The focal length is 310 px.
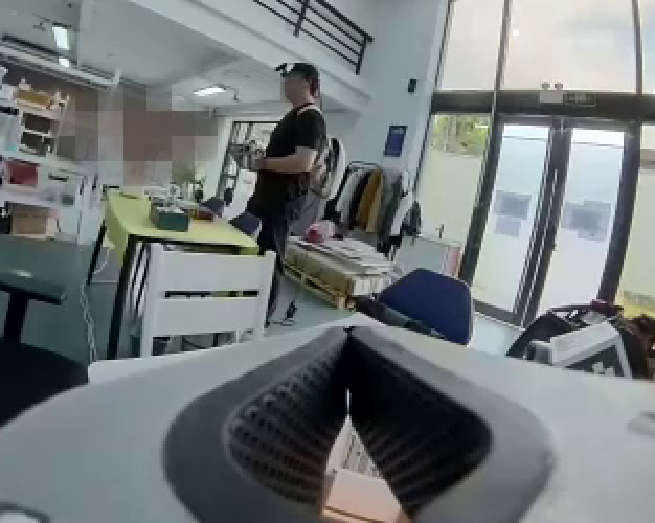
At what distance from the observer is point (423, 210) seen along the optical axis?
4038 mm

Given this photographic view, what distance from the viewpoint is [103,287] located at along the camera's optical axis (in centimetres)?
214.1

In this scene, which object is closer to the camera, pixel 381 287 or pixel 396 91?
pixel 381 287

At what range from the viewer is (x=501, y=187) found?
3335mm

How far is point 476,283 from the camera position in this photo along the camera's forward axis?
361.6 centimetres

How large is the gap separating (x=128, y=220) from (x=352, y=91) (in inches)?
150.22

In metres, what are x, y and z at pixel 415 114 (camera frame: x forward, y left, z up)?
(3.782, -1.176, 1.931)

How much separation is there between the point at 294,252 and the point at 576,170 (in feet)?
10.68

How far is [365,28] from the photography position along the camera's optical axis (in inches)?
163.18

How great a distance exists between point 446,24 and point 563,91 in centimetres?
206.4

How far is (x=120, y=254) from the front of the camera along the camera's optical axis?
1266 mm

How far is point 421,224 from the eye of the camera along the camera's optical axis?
4.05 meters

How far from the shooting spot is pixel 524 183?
3.14m

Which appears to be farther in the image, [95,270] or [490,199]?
[490,199]

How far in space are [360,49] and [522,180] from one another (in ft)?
10.44

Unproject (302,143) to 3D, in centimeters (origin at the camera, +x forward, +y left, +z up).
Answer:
(171.0, 15.0, 66.5)

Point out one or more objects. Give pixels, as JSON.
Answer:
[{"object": "holder", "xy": [365, 501]}]

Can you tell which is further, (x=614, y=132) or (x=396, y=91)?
(x=396, y=91)
